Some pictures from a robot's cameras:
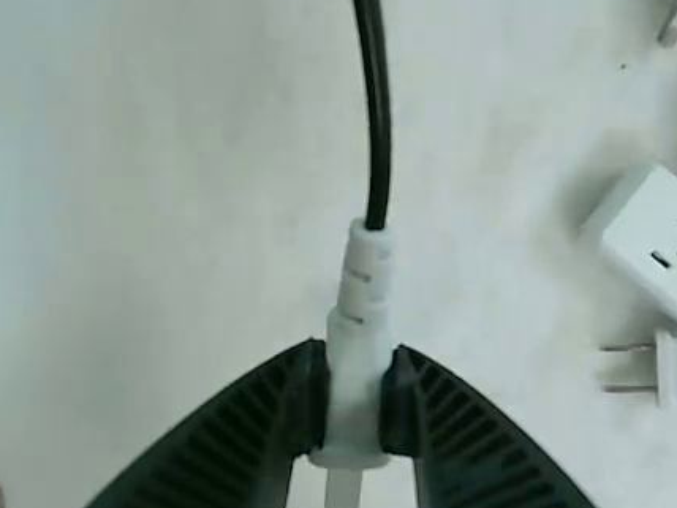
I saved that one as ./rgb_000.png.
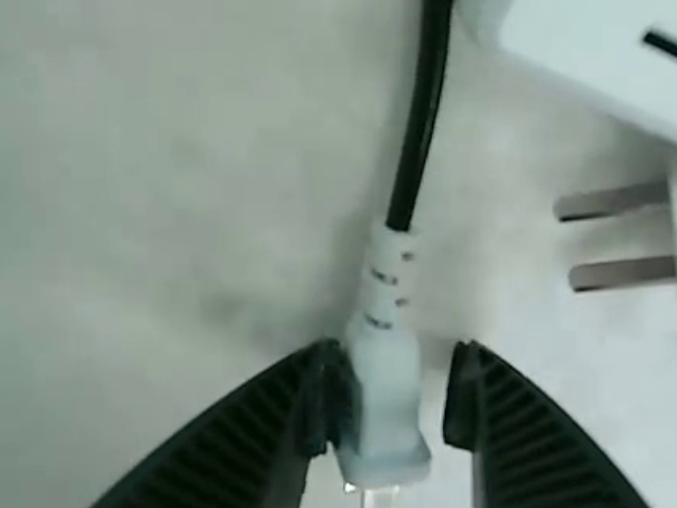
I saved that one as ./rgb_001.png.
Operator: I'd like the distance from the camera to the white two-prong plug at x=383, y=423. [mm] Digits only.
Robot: 112
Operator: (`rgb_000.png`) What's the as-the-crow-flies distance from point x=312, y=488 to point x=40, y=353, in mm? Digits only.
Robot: 96
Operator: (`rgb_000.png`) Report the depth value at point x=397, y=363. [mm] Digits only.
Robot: 128
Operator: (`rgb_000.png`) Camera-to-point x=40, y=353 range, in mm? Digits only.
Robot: 234
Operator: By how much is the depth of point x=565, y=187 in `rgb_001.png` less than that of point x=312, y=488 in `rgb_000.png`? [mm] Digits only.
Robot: 120
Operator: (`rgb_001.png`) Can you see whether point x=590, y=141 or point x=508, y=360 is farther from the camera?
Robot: point x=508, y=360
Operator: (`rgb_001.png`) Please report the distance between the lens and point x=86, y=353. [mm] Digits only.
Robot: 125
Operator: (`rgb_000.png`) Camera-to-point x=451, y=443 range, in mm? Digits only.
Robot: 103
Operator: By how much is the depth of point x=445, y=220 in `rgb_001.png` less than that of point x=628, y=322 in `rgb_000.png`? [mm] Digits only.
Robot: 106
